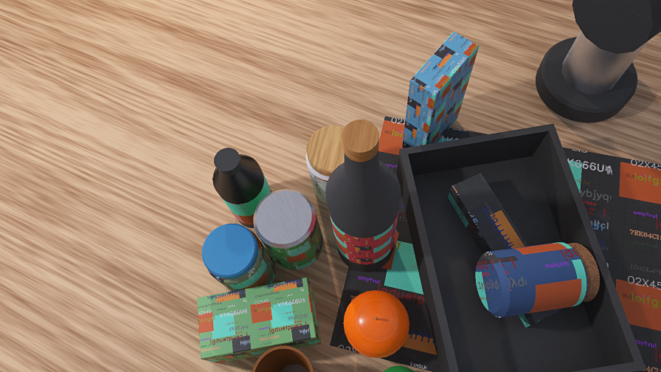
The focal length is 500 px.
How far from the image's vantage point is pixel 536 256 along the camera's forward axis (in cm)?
55.4

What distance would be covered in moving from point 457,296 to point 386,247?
127mm

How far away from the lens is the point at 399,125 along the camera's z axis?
74.2 cm

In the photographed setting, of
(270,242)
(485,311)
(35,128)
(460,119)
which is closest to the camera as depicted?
(270,242)

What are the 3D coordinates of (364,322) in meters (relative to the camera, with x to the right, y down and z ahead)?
(0.038, 0.155, 0.566)

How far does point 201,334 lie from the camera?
0.577m

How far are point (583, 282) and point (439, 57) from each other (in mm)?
299

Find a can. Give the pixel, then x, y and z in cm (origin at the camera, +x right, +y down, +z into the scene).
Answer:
(289,229), at (-4.7, 5.0, 57.7)

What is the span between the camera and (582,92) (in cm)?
70.3

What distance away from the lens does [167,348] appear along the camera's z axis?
642mm

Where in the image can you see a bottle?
[363, 200]

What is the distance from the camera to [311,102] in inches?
30.43

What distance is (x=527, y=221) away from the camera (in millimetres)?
667

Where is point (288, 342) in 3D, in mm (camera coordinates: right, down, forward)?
(-47, 177, 566)

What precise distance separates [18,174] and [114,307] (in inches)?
10.84

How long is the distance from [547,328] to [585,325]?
46 mm

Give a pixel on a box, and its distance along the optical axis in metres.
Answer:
[257, 320], 0.578 metres

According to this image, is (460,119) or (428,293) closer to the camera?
(428,293)

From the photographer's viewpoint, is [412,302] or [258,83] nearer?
[412,302]

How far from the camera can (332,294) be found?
0.653 metres
